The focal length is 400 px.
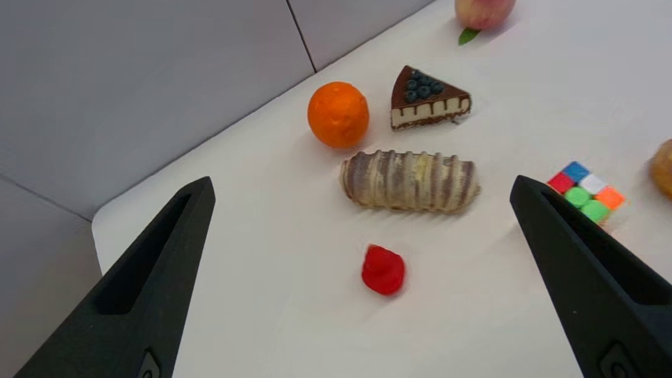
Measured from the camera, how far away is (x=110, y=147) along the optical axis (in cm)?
51.2

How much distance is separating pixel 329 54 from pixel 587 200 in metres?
0.39

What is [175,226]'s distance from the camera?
9.7cm

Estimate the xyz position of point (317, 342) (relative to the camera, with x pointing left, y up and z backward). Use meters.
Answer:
(0.020, -0.161, -0.410)

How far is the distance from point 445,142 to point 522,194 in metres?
0.38

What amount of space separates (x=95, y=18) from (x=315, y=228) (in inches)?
12.36

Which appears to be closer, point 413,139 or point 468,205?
point 468,205

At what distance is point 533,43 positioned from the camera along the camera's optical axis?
52.1 centimetres

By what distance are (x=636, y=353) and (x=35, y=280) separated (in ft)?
2.46

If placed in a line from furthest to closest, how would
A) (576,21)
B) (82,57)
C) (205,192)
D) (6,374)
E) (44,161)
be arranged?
(6,374), (576,21), (44,161), (82,57), (205,192)

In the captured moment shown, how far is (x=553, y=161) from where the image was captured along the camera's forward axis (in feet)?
1.44

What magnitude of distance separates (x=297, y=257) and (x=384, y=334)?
0.13 meters

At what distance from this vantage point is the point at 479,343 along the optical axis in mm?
371

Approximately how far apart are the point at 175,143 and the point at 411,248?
0.36 m

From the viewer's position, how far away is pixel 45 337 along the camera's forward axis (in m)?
0.71

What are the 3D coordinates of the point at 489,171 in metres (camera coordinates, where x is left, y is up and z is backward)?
(-0.174, 0.019, -0.452)

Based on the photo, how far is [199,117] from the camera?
0.55 metres

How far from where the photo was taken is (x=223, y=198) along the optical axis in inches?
20.81

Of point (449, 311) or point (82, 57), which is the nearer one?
point (449, 311)

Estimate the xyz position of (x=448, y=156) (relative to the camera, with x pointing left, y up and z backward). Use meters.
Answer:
(-0.134, 0.038, -0.475)

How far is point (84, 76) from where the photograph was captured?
1.432ft

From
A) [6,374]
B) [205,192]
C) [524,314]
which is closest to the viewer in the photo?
[205,192]

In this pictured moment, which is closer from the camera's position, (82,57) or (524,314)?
(524,314)
